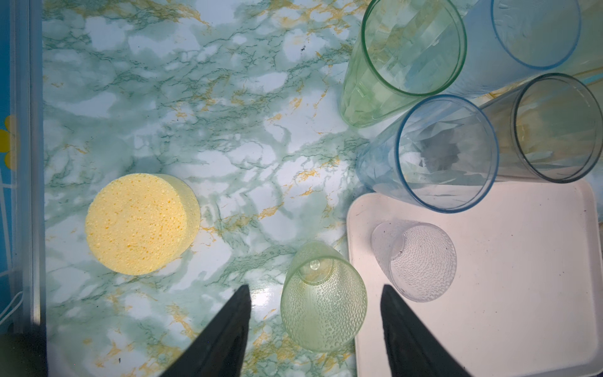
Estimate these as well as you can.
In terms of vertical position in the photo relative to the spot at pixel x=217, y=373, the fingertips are further up.
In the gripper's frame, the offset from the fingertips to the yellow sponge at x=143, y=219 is 18.5 cm left, 5.5 cm down and 12.6 cm forward.
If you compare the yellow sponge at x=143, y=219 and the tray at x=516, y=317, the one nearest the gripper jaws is the yellow sponge.
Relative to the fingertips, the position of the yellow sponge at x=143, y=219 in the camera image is higher.
